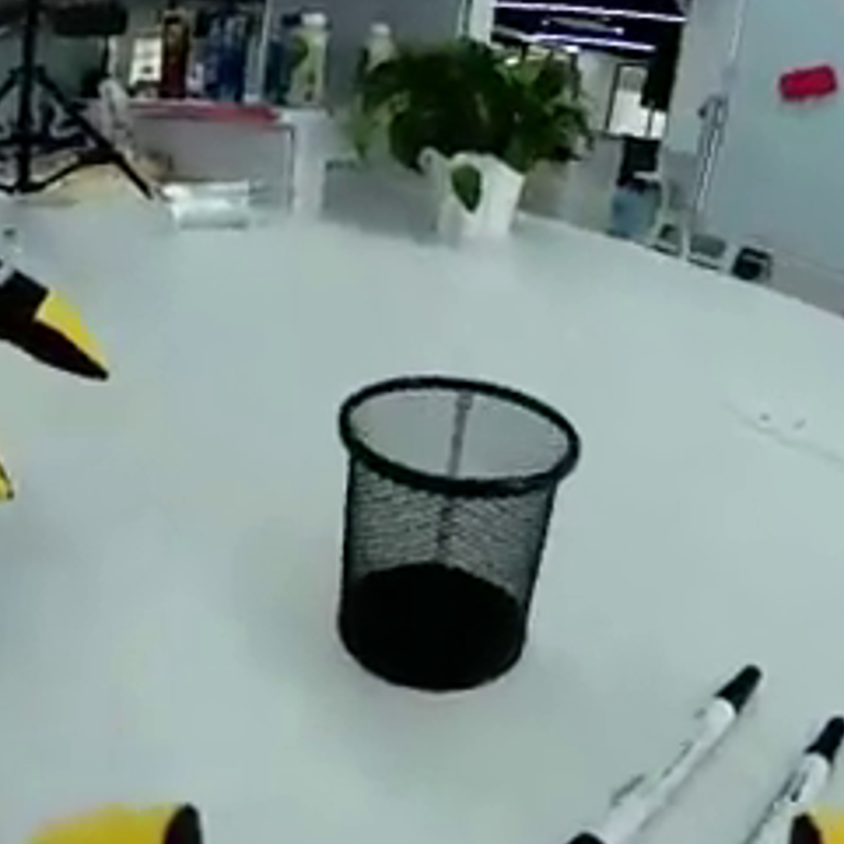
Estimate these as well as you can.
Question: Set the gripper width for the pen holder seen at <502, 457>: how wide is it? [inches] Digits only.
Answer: 2.8

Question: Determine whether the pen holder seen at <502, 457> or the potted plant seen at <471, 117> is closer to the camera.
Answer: pen holder

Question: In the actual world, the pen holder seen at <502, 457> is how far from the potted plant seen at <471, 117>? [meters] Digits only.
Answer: 0.780

